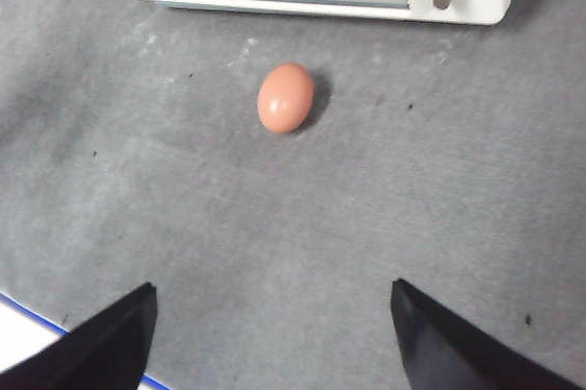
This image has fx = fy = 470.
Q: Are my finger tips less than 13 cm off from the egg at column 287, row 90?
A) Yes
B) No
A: B
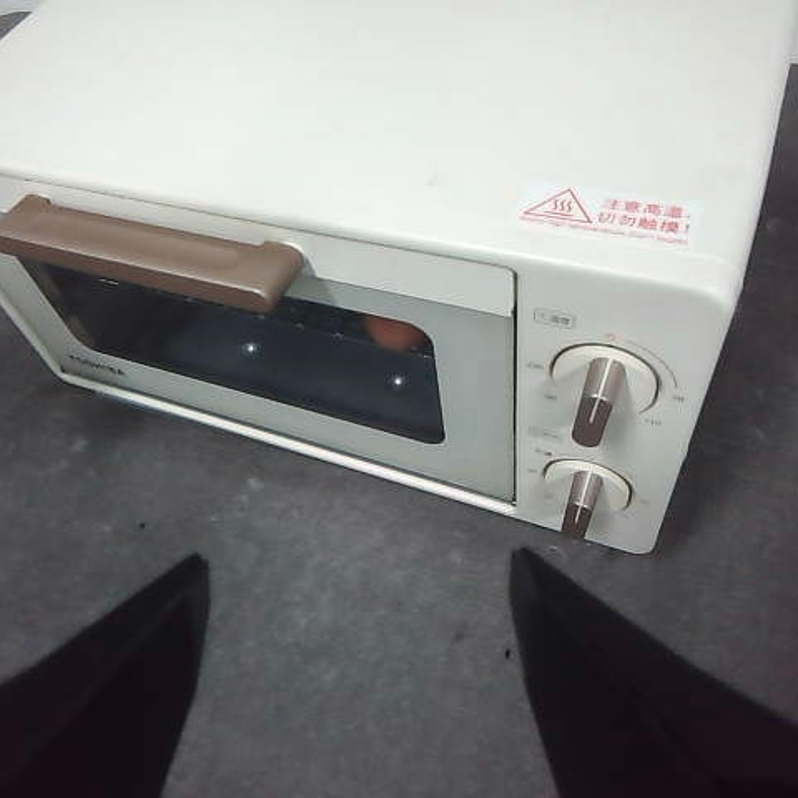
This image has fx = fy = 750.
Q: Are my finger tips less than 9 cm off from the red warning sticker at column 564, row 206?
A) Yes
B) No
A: B
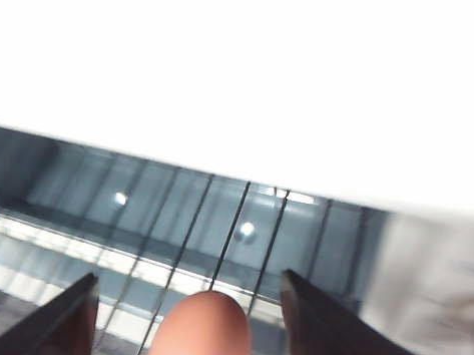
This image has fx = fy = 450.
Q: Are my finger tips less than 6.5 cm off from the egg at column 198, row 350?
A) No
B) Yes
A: B
